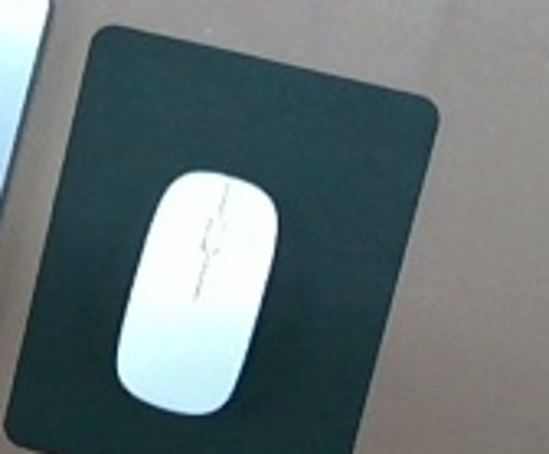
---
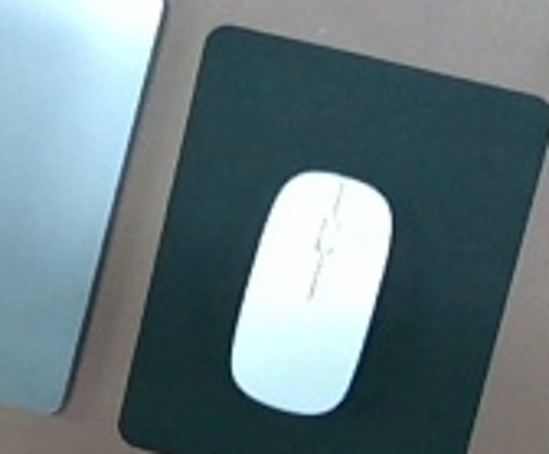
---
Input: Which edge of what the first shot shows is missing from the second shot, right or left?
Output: right
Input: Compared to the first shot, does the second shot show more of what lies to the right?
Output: no
